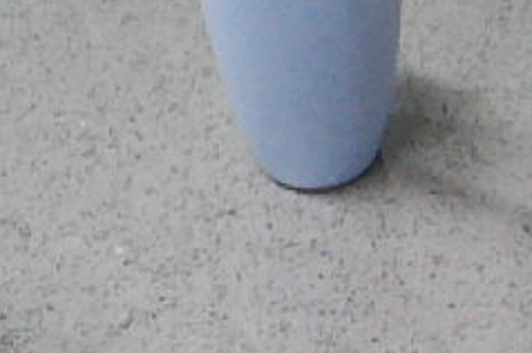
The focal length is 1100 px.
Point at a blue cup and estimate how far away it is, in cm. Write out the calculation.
Pixel: (307, 45)
Endpoints: (209, 29), (399, 29)
Span in pixels = 399 - 209 = 190 px
True span: about 6.9 cm
Depth = focal length * true span / span in pixels = 1100 * 6.9 / 190 = 39.9 cm
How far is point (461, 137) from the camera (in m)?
0.473
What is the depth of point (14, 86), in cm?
50.1
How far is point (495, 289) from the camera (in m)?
0.416
